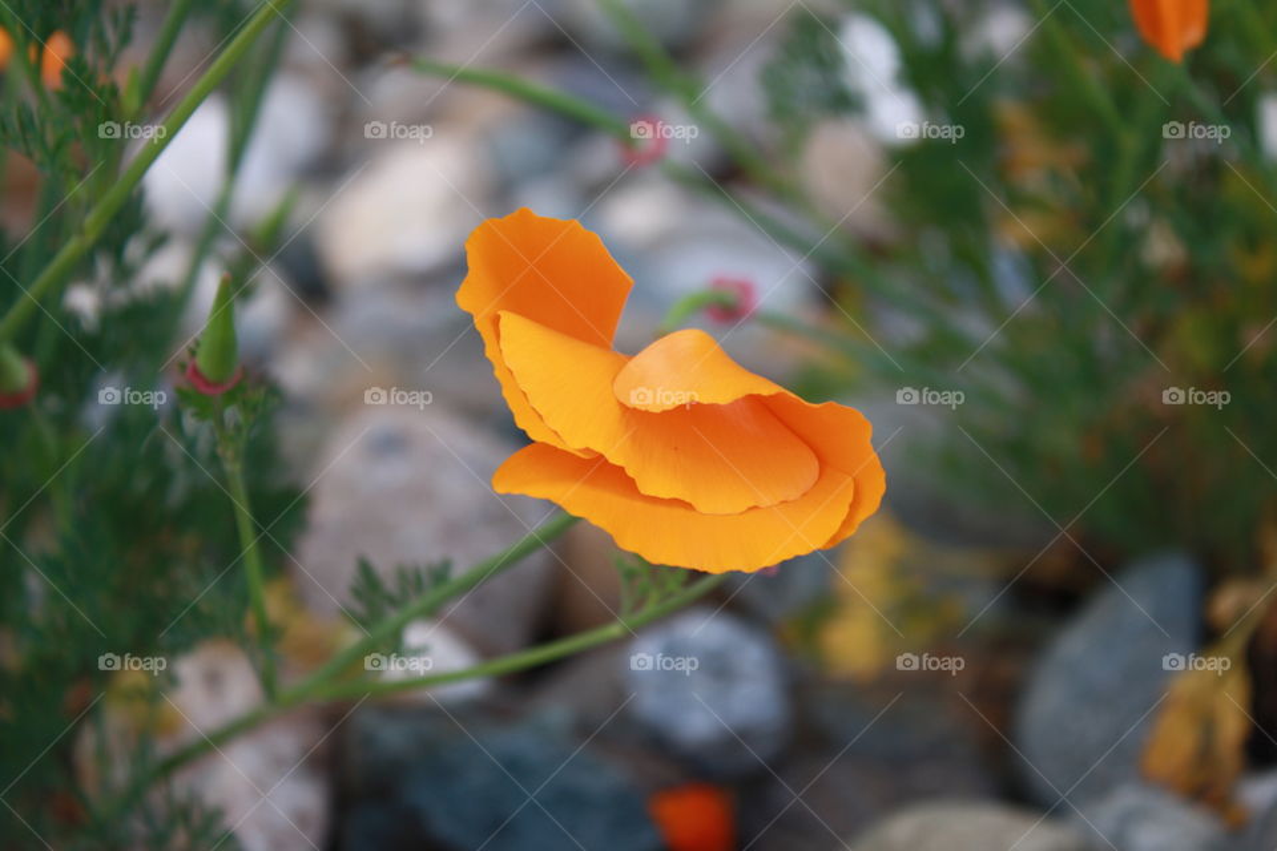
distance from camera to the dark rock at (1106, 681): 0.347 m
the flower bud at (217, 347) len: 0.014 m
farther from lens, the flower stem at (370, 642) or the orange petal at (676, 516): the flower stem
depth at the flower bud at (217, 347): 0.202 m
